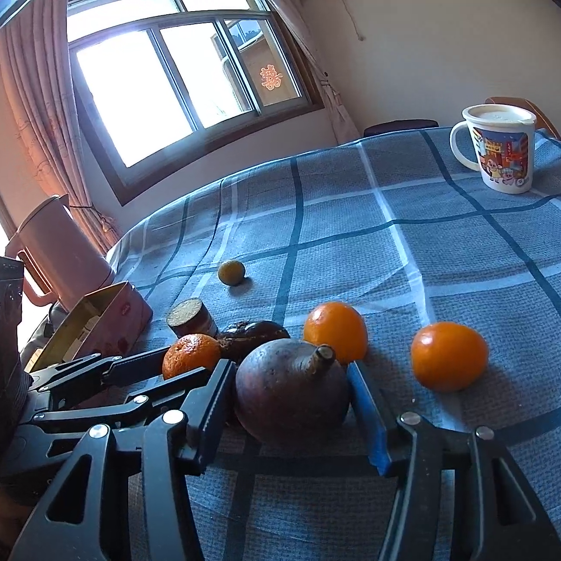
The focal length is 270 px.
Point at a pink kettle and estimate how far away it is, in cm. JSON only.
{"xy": [79, 277], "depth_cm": 39.2}
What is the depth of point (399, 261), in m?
0.194
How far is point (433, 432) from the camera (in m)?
0.063
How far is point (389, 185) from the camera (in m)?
0.310
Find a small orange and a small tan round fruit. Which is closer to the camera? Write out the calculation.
Small orange: pixel (449, 353), depth ≈ 9.9 cm
Small tan round fruit: pixel (230, 273), depth ≈ 25.3 cm
Depths: 9.9 < 25.3
Closer to the camera: small orange
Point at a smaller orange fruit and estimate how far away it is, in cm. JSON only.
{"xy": [192, 351], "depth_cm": 15.3}
